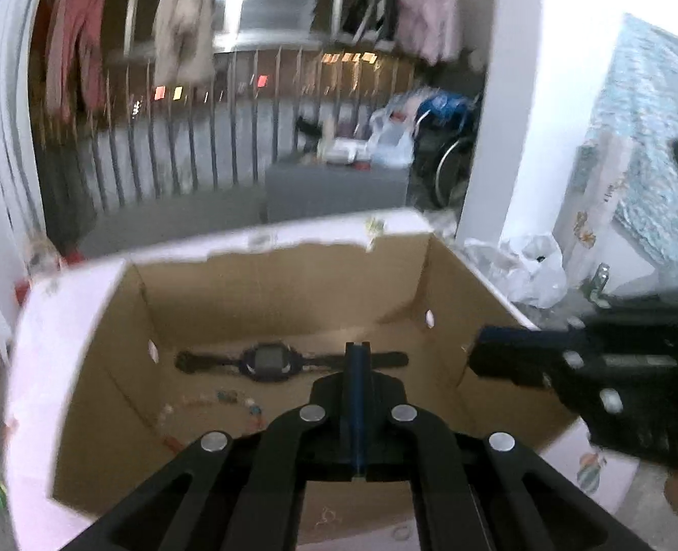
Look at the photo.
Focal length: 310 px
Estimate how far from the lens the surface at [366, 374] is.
Approximately 0.099 metres
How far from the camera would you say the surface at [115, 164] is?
Approximately 1.667 metres
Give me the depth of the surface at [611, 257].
Approximately 1.109 metres
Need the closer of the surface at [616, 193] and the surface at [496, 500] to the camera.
The surface at [496, 500]
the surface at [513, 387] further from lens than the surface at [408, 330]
No
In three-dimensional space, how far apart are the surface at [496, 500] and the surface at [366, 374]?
Approximately 0.058 metres
